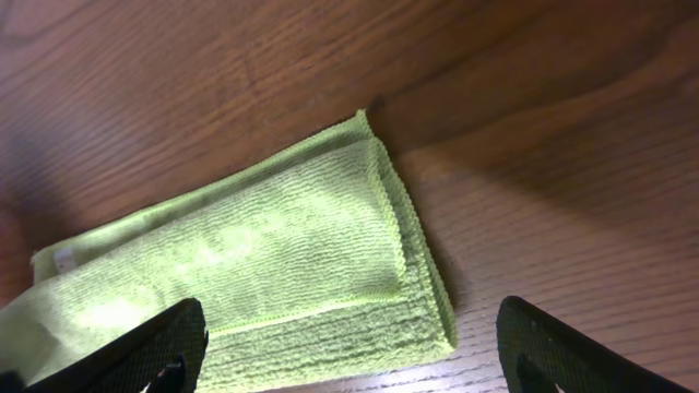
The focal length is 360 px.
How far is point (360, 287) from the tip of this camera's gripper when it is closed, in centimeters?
6.3

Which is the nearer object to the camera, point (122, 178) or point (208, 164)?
point (208, 164)

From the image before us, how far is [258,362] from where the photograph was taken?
18.0 centimetres

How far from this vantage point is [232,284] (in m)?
0.186

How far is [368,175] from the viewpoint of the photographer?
5.67 inches

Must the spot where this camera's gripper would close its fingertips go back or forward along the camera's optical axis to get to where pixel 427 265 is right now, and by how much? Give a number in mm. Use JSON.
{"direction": "forward", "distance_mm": 59}

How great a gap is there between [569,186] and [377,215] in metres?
0.078

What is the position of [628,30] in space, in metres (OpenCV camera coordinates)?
(0.107, -0.063, 0.133)

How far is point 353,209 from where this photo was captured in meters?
0.152

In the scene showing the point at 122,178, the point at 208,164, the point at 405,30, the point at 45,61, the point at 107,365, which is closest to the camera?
the point at 107,365

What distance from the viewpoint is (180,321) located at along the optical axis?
0.273 ft

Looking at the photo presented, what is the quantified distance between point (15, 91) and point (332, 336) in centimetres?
32.2

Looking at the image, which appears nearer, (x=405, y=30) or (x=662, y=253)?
(x=662, y=253)

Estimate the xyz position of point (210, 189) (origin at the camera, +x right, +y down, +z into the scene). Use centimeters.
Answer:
(-8.0, -0.3, 20.9)

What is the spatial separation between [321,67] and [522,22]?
0.093m

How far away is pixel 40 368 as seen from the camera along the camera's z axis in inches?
9.35

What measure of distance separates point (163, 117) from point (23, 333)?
17.6 cm

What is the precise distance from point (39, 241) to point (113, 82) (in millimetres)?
144

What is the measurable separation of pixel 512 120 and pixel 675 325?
9.7 centimetres

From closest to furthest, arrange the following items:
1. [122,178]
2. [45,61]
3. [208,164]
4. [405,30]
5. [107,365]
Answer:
[107,365] → [405,30] → [208,164] → [122,178] → [45,61]

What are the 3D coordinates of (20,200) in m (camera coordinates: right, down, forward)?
(-0.263, 0.004, 0.283)

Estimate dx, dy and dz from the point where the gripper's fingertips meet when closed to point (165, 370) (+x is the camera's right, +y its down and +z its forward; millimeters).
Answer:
(-40, 4, -17)

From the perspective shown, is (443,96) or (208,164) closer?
(443,96)

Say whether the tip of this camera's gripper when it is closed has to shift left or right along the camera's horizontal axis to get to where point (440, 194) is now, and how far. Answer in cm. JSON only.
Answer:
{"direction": "right", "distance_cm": 4.3}

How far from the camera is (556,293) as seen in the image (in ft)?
0.475

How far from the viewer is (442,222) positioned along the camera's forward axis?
0.161 metres

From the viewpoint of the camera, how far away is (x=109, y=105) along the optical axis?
242 millimetres
